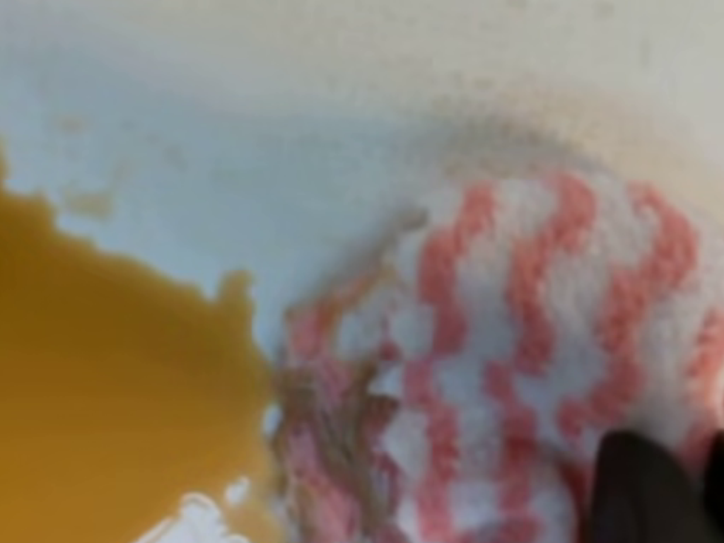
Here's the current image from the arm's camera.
Between the surface at (x=499, y=65) and the surface at (x=133, y=170), how far is it? Round it.
=> Roughly 6 cm.
How far does the camera sit from the surface at (x=333, y=2)? Round it.
=> Roughly 13 cm.
Tell me how far into the scene the surface at (x=84, y=255) sits, measured from the camera. Round it.
=> Roughly 13 cm.
camera to the surface at (x=451, y=10) distance pls
Round it.
=> Roughly 14 cm.
Quick one: depth of the surface at (x=133, y=170)? Round it.
=> Roughly 13 cm.
depth of the surface at (x=289, y=191)
Round it.
=> Roughly 14 cm.
Where along the depth axis is the surface at (x=7, y=276), counting from the camera? Round it.
=> Roughly 13 cm.
